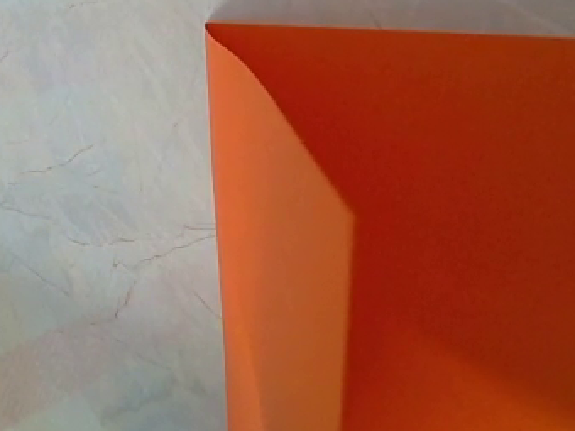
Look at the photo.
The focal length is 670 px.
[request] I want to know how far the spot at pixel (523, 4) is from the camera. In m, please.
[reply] 0.088 metres
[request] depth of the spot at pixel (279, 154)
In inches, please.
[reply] 4.3 inches
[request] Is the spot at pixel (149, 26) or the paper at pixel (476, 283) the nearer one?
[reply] The paper at pixel (476, 283)
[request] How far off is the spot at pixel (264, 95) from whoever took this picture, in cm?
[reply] 11.2 centimetres
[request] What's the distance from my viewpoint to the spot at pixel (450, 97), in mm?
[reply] 95 millimetres
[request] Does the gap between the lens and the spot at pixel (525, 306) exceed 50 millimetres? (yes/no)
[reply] Yes
